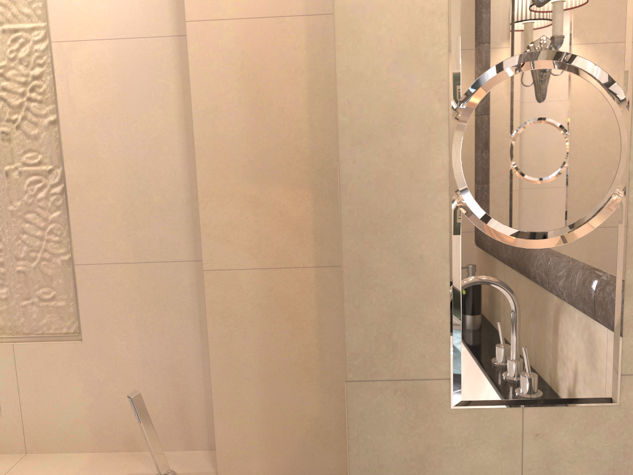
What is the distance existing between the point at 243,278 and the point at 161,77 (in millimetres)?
617

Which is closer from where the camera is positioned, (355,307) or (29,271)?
(355,307)

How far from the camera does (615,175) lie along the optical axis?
2.13 feet

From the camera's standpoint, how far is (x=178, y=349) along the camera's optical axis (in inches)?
65.5

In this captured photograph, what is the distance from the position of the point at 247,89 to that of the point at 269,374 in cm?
76

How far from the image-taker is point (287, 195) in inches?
56.4

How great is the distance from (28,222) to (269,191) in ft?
2.57

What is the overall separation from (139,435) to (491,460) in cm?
131

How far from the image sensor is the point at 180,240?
1615 mm

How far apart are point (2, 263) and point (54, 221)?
212 mm

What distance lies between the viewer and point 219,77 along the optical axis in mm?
1397

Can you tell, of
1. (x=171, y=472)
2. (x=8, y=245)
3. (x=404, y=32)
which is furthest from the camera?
(x=8, y=245)

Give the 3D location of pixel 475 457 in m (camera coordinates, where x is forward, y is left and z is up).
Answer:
(0.71, -0.21, -0.29)

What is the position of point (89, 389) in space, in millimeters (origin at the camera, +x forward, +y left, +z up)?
(1692, 701, -468)

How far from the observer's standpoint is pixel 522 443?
2.32 feet

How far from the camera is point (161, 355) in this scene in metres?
1.67

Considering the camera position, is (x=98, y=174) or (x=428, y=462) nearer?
(x=428, y=462)

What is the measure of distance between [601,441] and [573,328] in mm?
159

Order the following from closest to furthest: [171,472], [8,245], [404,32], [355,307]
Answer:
[404,32] < [355,307] < [171,472] < [8,245]

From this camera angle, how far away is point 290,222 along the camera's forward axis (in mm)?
1443

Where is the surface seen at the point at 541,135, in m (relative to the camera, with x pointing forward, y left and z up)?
(0.65, -0.26, 0.12)

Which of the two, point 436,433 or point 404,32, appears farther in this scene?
point 436,433

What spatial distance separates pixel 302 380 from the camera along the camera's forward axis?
1.51 metres
